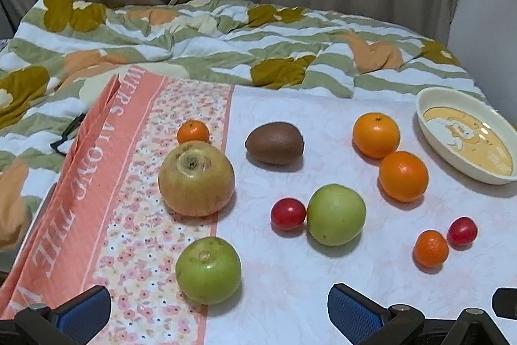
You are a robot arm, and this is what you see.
Prompt: Could a parallel gripper set to 3.2 cm close around the kiwi?
[A] No
[B] Yes
Response: A

Prompt: Tell me: the kiwi or the green apple at (335,211), which is nearer the camera?
[A] the green apple
[B] the kiwi
Response: A

